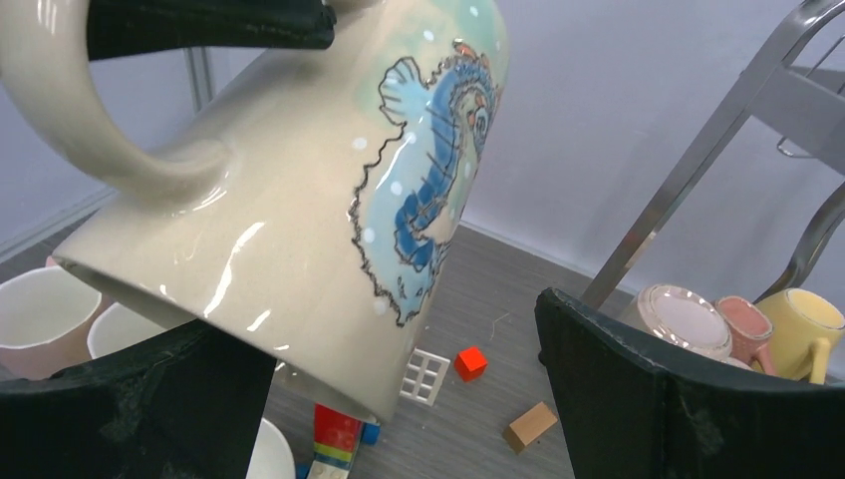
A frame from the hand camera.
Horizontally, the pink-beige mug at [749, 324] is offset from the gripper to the right.
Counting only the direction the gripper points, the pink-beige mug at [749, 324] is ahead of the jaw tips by 12 centimeters.
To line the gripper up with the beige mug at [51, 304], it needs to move 30 centimeters left.
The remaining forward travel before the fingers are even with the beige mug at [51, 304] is 11 centimeters.
